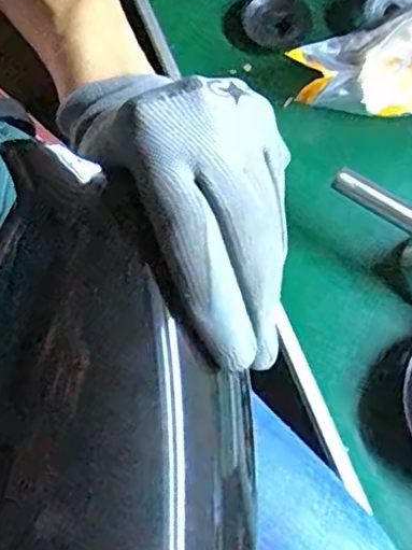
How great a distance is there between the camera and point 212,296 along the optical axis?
0.232m

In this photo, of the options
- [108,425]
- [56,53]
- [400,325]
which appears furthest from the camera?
[400,325]

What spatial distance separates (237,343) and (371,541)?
0.247 meters

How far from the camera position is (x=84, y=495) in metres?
0.256

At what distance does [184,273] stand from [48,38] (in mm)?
164

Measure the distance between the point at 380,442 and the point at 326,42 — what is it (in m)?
0.301

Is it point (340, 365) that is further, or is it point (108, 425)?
point (340, 365)

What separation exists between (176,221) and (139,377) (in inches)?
2.37

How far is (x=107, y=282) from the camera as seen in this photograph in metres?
0.247

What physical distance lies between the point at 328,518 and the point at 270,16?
39.1 cm

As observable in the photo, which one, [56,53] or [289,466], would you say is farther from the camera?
[289,466]

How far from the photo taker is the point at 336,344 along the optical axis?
53.0cm

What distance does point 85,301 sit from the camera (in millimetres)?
252

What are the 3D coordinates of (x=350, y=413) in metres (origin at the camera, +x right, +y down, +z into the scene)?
(0.102, 0.096, 0.511)

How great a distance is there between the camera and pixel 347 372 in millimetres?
522

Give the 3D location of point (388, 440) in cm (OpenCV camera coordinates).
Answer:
(12.6, 11.1, 50.0)

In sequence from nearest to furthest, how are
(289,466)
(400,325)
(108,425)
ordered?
(108,425)
(289,466)
(400,325)

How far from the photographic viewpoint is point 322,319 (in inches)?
21.15

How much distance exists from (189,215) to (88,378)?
0.074 meters

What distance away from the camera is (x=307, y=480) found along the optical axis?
0.436 metres

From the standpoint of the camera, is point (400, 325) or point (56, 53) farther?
point (400, 325)

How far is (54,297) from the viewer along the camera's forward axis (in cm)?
25.5

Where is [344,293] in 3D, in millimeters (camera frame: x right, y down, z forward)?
(108, 12, 538)
